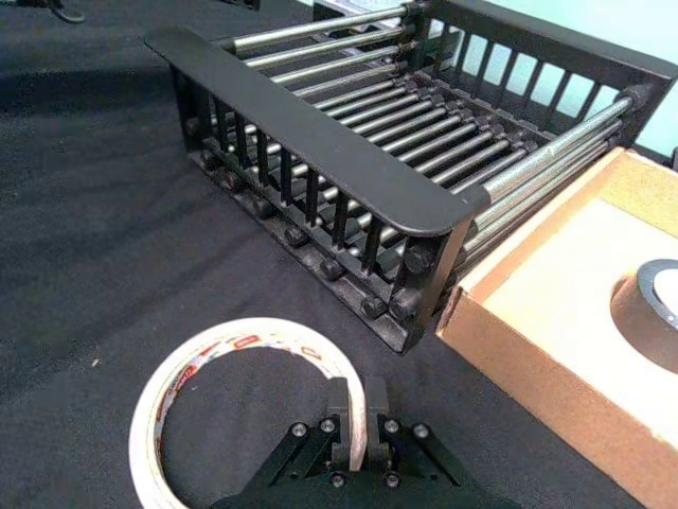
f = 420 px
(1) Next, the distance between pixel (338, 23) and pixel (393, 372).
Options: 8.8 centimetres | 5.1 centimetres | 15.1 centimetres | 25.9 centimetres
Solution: 25.9 centimetres
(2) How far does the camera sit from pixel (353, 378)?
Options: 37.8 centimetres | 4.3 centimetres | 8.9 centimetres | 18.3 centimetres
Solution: 18.3 centimetres
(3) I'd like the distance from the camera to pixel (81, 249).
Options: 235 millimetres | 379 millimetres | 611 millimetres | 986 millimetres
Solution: 235 millimetres
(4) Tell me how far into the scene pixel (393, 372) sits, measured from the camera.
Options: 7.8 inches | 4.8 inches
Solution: 7.8 inches
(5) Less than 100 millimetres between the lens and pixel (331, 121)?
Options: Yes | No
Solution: No
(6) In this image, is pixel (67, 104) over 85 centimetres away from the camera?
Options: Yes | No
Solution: No
